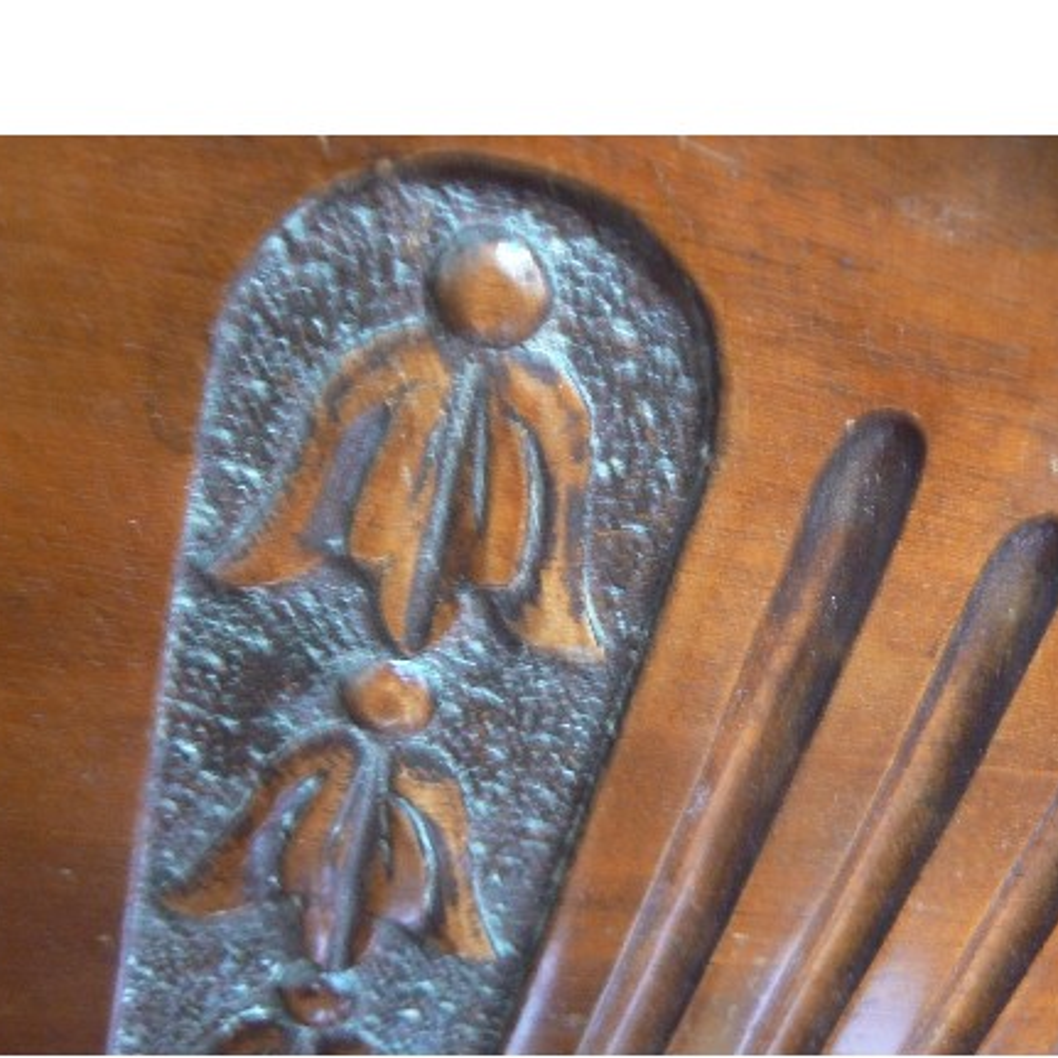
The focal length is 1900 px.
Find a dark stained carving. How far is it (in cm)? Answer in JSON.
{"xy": [408, 610], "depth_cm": 23.8}
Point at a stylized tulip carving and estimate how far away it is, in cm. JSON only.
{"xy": [447, 465], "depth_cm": 22.8}
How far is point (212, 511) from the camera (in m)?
0.228
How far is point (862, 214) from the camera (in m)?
0.220
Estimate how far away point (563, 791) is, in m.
0.261
